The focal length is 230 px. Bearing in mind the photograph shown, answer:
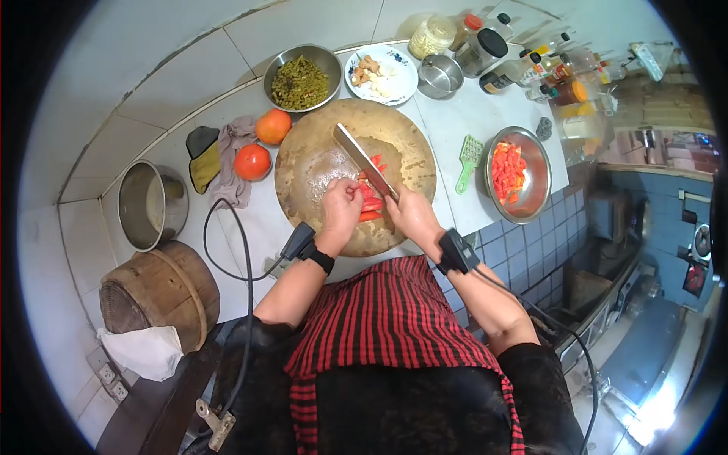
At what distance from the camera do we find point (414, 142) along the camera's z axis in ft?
1.697

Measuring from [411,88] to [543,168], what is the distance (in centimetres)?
49.5

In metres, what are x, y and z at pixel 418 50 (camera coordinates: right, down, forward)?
(0.122, -0.479, 0.488)

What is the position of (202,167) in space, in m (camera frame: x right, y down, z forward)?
(-0.452, -0.159, 0.480)

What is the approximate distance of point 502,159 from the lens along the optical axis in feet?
1.895

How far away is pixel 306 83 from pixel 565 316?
2763mm

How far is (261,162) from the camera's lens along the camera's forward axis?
472 mm

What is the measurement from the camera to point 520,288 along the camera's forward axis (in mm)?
1657

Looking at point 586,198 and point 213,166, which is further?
point 586,198

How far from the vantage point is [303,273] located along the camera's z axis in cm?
37.1

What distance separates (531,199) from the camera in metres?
0.635

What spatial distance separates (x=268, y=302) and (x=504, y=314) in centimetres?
36.8

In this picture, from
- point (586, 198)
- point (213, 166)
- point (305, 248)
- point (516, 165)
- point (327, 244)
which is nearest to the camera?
point (305, 248)

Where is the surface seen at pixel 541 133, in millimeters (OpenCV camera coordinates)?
(599, -333, 618)

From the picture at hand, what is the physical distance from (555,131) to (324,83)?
868 millimetres

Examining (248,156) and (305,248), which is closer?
(305,248)

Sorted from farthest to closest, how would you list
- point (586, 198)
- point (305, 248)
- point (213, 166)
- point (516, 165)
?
1. point (586, 198)
2. point (516, 165)
3. point (213, 166)
4. point (305, 248)

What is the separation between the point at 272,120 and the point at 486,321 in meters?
0.576

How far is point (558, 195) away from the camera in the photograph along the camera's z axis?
63.26 inches

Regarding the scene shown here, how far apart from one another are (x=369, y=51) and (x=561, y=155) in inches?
31.78

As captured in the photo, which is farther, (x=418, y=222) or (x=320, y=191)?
(x=320, y=191)

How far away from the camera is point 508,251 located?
61.08 inches

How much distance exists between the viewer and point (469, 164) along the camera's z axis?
59.9 centimetres
